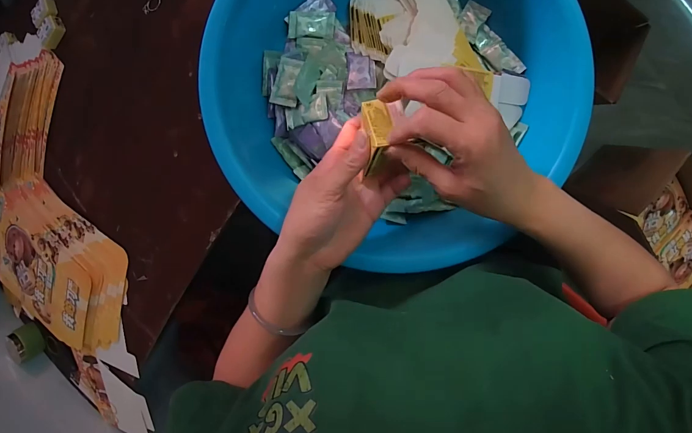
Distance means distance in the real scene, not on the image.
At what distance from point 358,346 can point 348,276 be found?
0.188 m

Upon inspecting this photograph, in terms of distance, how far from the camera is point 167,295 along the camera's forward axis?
52.4 centimetres

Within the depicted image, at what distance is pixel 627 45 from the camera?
1.658 ft

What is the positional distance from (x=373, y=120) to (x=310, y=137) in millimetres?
132

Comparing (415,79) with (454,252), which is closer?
(415,79)

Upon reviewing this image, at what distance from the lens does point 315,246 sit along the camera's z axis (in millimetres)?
302

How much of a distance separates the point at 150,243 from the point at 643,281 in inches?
24.62

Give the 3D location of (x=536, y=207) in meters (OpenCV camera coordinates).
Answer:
(0.151, -0.006, 0.271)

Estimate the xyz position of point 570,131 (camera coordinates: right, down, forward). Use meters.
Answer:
(0.222, -0.085, 0.320)

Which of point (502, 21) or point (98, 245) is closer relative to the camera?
point (502, 21)

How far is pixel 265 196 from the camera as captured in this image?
1.179 ft

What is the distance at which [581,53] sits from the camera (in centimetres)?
29.3

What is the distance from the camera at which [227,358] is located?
1.227 ft

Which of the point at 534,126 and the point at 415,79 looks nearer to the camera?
the point at 415,79

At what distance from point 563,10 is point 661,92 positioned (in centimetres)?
95.3

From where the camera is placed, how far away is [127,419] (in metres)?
0.594

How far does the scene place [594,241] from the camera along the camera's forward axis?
0.271 m

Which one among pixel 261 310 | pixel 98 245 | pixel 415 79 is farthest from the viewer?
pixel 98 245

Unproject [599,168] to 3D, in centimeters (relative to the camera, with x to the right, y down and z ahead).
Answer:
(66.2, -12.2, 82.0)

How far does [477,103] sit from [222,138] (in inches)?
9.02

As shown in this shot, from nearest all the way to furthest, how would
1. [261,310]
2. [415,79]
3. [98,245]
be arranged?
[415,79]
[261,310]
[98,245]

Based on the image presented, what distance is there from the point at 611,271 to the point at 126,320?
68.7cm

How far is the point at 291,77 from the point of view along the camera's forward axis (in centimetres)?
39.4
